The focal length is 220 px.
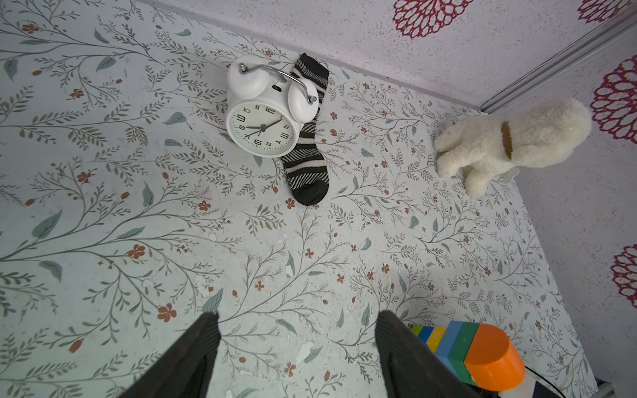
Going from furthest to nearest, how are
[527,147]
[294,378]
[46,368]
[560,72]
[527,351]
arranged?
1. [560,72]
2. [527,351]
3. [527,147]
4. [294,378]
5. [46,368]

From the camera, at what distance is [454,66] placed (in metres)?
0.595

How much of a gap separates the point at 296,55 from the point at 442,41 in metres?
0.363

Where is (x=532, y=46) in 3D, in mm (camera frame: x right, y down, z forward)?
(586, -361, 567)

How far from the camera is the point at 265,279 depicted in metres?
0.306

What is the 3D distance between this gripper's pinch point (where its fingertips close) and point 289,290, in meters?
0.230

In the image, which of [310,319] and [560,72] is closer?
[310,319]

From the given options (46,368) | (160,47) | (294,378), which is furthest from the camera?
(160,47)

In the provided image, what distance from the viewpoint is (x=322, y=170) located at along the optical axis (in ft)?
1.262

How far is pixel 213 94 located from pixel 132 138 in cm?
13.4

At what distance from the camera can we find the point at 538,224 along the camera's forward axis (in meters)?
0.663

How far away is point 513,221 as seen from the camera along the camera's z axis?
579 mm

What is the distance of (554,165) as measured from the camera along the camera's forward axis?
638 millimetres

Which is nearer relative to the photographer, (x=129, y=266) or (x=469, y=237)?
(x=129, y=266)

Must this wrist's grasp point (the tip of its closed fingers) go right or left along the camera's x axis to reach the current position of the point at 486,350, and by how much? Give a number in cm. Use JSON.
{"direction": "right", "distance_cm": 21.6}

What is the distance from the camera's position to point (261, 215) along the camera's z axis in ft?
1.087

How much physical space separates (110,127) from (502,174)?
74.3 centimetres

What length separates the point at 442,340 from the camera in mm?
309

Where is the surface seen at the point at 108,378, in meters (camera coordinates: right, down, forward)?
(-0.193, 0.169, 0.220)

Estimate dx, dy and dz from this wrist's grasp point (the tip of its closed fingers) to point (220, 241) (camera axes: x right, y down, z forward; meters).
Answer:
(-0.112, 0.005, 0.204)

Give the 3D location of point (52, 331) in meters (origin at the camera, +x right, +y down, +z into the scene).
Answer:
(-0.244, 0.123, 0.216)

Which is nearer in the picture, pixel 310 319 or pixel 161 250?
pixel 161 250

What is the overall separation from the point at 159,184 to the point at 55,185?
0.102 m

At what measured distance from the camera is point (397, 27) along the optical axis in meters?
0.489

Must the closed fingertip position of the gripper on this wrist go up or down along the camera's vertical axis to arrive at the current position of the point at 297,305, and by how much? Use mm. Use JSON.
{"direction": "down", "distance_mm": 91}

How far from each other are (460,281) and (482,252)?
4.38 inches

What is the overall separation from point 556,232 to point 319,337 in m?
0.773
